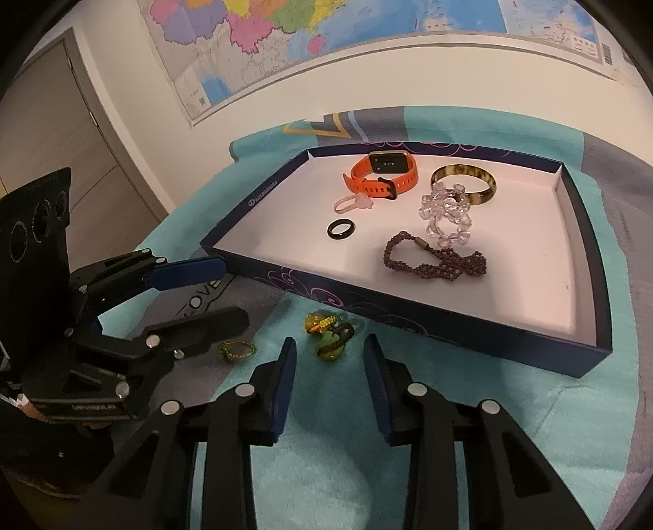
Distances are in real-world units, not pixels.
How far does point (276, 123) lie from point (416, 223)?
41.4 cm

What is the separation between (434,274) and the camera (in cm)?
14.1

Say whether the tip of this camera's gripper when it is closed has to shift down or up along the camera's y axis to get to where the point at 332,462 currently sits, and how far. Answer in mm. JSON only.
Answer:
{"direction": "down", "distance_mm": 49}

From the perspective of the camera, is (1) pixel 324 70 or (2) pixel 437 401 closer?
(2) pixel 437 401

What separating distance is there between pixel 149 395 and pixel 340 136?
16.40 inches

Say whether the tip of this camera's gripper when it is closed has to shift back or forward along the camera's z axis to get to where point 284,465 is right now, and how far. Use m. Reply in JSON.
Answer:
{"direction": "back", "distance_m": 0.029}

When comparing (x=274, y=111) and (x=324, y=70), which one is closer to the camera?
(x=324, y=70)

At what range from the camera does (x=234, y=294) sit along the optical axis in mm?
197

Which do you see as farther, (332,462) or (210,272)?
(210,272)

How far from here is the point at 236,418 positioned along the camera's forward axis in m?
0.064

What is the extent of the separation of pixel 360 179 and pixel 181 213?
0.360 metres

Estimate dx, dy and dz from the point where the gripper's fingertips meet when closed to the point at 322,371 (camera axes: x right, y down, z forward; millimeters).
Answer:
(-4, 12, 1)

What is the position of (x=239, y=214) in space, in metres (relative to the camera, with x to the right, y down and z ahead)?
(-0.089, -0.069, 0.237)

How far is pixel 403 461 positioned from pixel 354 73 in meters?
0.435

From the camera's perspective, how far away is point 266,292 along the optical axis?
18.5cm

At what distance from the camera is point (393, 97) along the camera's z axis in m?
0.280

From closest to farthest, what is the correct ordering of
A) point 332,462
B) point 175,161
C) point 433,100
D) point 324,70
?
point 332,462 → point 433,100 → point 324,70 → point 175,161

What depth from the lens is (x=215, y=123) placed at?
512mm

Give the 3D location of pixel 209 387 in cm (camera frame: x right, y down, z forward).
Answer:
(-7.9, 7.1, 14.5)

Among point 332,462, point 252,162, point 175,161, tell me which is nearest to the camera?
point 332,462

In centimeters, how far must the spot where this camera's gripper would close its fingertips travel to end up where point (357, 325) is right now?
2.4

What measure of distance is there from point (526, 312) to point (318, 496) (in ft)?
0.471

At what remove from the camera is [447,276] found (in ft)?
0.451

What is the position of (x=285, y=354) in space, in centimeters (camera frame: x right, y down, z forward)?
(-1.8, 3.1, 10.4)

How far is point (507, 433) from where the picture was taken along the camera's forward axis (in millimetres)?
50

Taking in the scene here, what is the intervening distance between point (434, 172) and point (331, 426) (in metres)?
0.219

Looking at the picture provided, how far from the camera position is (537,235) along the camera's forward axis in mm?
132
